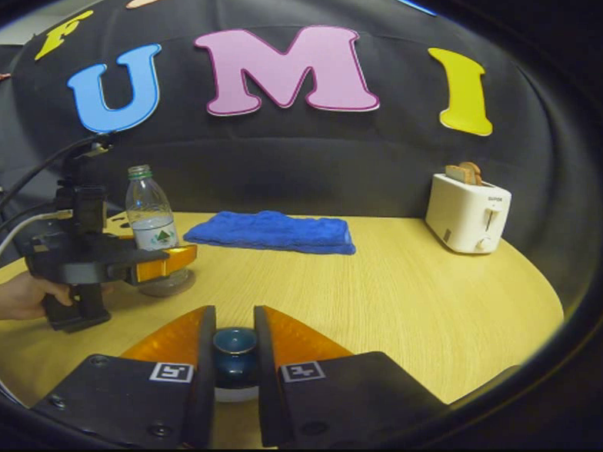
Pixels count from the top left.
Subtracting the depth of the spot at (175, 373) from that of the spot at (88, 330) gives 16.4 centimetres.
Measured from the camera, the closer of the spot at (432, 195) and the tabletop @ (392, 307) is the tabletop @ (392, 307).
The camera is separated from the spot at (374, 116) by 50.0 centimetres.
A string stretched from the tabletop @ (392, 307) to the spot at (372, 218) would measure 36.2 centimetres.
